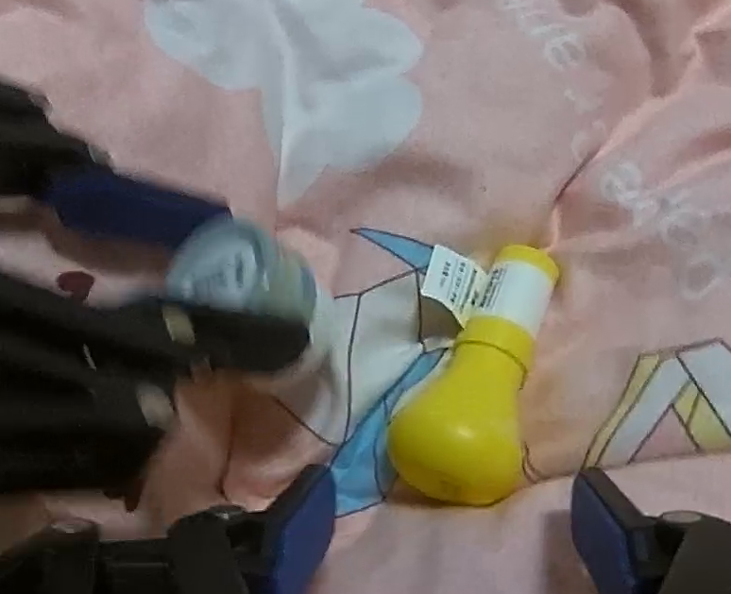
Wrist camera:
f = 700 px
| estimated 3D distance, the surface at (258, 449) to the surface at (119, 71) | 13.0 cm. |
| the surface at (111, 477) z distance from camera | 10.7 cm. |
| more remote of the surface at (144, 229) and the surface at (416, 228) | The surface at (416, 228). |
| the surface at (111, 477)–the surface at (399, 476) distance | 12.1 cm. |
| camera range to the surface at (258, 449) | 21.8 cm. |
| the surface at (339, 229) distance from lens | 24.6 cm. |
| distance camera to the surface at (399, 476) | 21.3 cm. |
